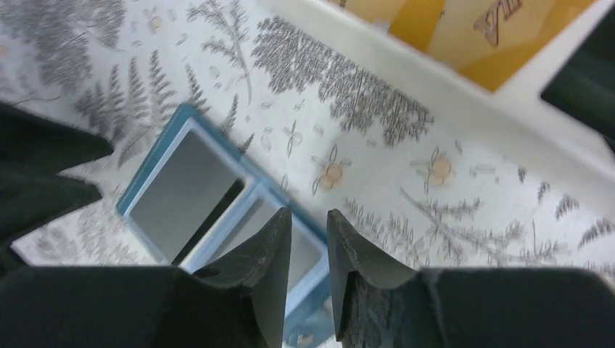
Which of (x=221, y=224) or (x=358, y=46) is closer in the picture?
(x=358, y=46)

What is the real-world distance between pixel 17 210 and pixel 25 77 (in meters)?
0.157

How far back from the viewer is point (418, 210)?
0.589ft

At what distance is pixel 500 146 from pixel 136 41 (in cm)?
24.6

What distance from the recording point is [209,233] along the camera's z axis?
8.19 inches

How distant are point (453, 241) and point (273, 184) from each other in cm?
11.2

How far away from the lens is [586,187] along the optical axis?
0.156m

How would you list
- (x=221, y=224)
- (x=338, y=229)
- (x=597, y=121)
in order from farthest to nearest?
(x=221, y=224) → (x=597, y=121) → (x=338, y=229)

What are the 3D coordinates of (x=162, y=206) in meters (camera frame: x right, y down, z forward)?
(-0.103, 0.020, 0.217)

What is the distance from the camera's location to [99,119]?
0.239 m

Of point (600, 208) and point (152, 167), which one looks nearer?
point (600, 208)

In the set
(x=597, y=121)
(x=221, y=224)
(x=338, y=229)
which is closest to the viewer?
(x=338, y=229)

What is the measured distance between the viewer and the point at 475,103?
166 mm

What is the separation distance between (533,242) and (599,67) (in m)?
0.091

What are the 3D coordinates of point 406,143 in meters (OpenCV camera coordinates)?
(0.054, -0.020, 0.178)

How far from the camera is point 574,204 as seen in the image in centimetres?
15.8

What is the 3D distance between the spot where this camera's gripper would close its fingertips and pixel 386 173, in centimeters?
6.0

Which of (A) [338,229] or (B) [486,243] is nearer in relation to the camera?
(A) [338,229]

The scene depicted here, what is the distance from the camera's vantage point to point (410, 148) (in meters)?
0.178

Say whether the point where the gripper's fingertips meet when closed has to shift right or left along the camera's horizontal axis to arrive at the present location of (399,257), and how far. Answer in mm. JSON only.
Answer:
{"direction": "right", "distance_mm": 53}

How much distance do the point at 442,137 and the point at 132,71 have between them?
8.53 inches

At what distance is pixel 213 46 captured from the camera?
0.206 meters

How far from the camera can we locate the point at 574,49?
151 mm

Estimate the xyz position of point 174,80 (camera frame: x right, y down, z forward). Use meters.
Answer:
(-0.095, -0.068, 0.217)

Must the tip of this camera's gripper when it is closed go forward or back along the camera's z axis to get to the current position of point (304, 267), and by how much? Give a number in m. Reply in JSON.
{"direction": "forward", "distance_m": 0.042}

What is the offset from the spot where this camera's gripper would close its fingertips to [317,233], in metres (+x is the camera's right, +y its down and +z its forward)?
(0.005, 0.016, 0.043)

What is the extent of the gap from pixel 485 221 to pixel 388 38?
115 mm
